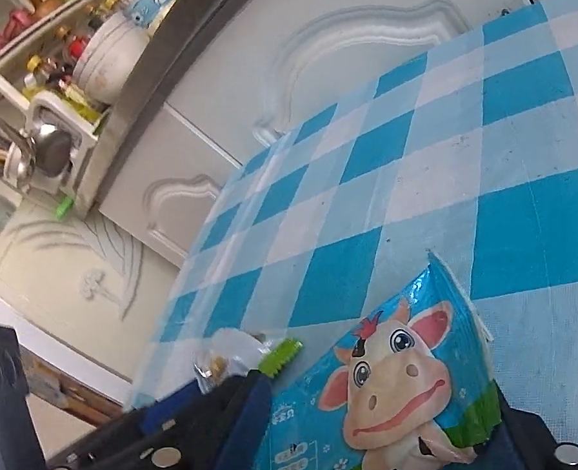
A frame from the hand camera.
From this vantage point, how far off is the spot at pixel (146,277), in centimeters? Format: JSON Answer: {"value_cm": 90.0}
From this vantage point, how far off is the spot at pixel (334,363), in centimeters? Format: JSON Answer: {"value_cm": 14.6}
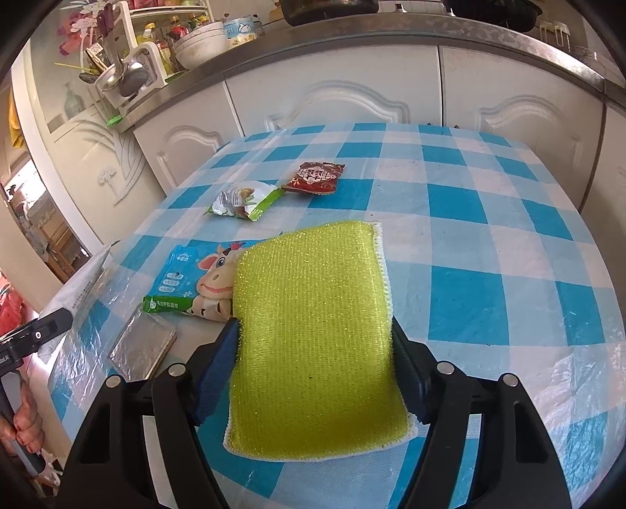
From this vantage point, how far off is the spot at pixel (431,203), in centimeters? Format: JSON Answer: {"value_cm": 19.7}
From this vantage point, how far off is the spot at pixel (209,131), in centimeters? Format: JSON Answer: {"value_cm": 47.3}
